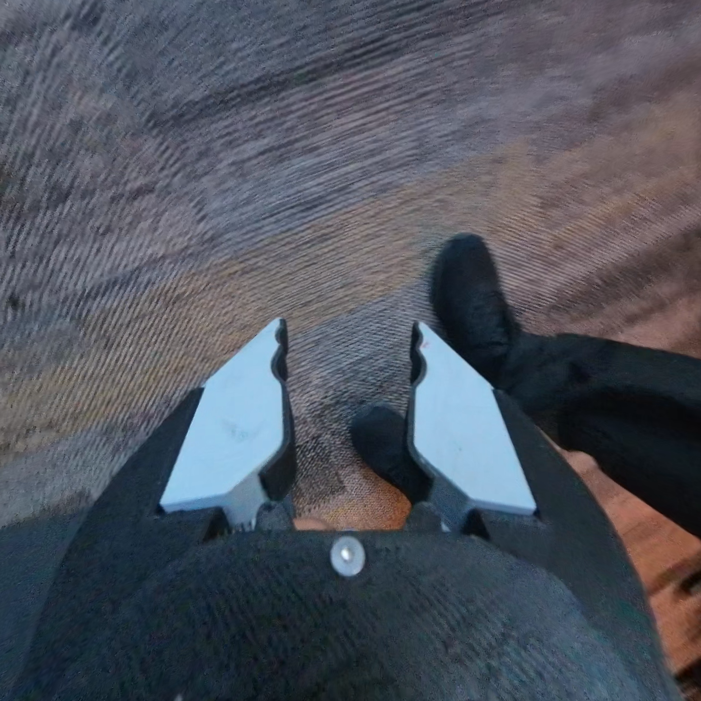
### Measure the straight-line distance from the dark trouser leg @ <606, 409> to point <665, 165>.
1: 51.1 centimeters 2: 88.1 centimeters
1

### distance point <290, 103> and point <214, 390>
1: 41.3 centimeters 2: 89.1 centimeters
1

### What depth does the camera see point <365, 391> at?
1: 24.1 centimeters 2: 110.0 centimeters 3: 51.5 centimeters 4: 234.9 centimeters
3

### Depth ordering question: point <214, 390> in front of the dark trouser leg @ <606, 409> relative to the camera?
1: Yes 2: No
1

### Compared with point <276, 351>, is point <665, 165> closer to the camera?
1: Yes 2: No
2

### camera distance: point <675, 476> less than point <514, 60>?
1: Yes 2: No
1

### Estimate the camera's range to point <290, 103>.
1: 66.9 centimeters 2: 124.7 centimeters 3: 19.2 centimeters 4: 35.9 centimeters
4

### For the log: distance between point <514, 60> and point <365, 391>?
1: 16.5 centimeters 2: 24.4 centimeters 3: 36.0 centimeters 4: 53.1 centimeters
4

